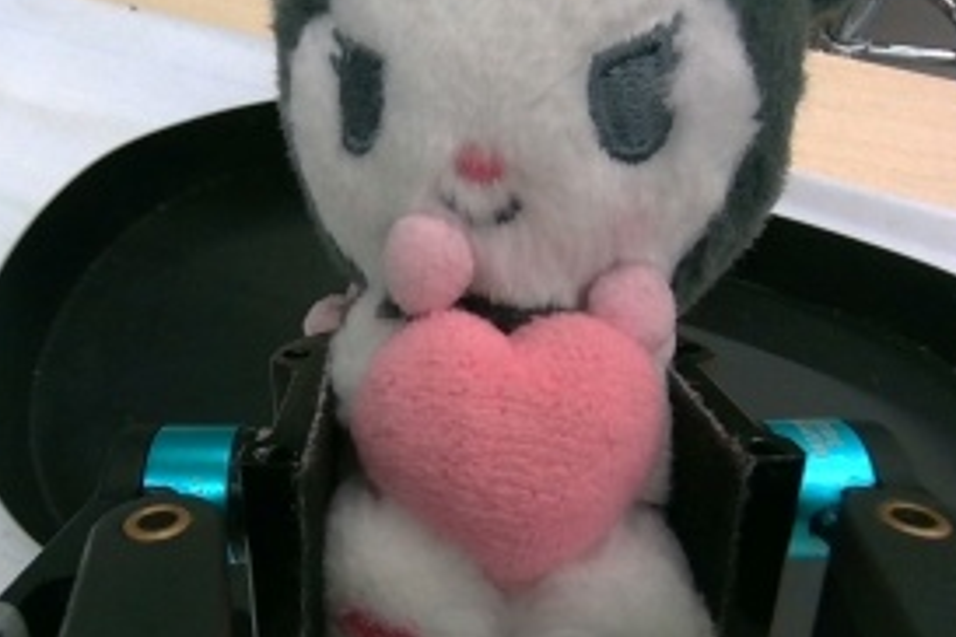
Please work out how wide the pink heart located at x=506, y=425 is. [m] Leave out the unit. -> 0.029
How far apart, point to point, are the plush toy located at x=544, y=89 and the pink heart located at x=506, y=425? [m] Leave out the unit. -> 0.031
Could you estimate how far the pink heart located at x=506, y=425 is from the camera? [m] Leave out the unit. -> 0.073
